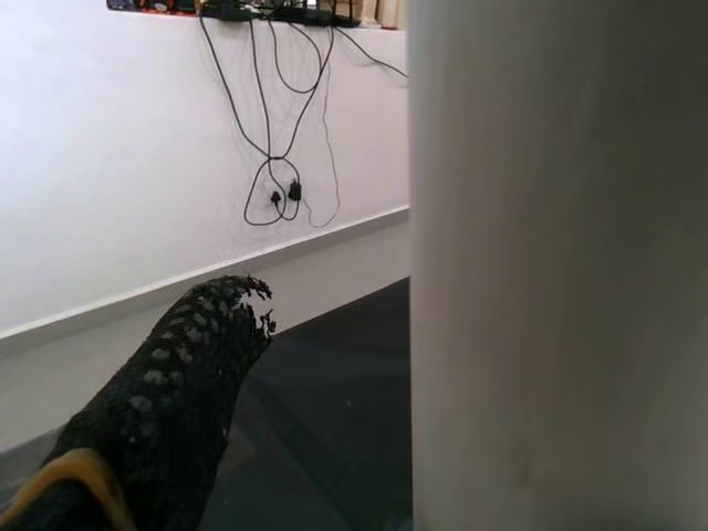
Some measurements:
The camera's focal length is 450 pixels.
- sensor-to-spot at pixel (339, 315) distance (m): 0.332
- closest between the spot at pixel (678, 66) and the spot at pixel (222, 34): spot at pixel (678, 66)
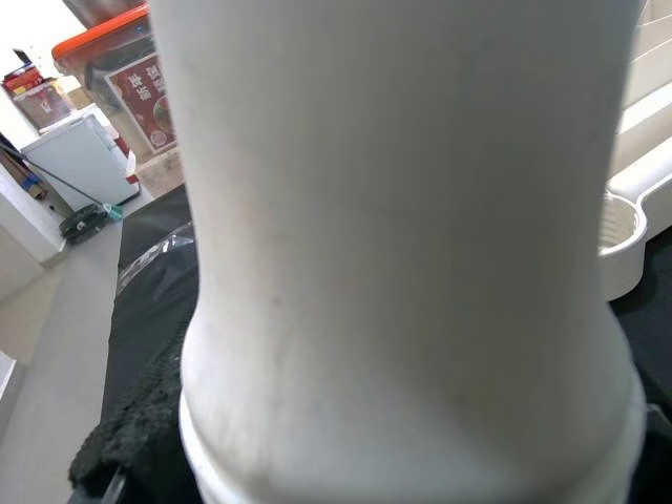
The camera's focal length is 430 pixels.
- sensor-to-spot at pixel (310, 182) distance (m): 0.068
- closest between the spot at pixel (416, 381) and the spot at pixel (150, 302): spot at pixel (416, 381)
